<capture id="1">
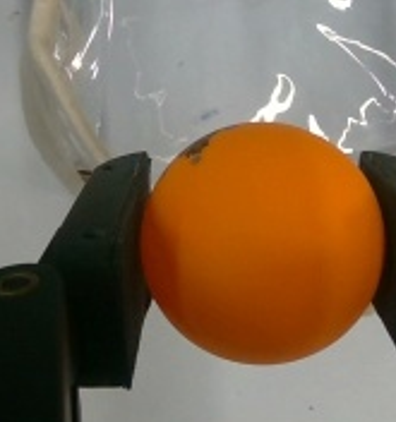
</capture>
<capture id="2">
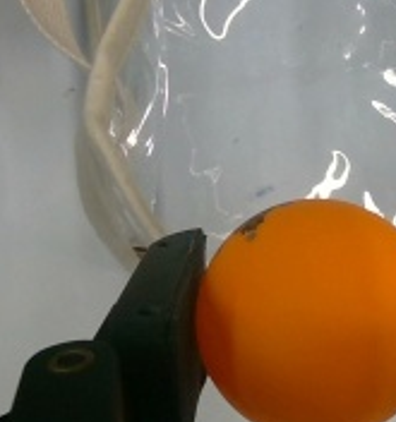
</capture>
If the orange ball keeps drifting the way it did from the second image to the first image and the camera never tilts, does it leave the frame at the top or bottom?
top

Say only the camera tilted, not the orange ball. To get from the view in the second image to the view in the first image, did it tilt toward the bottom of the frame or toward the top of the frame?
toward the bottom of the frame

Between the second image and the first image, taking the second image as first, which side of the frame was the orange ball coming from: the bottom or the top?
the bottom

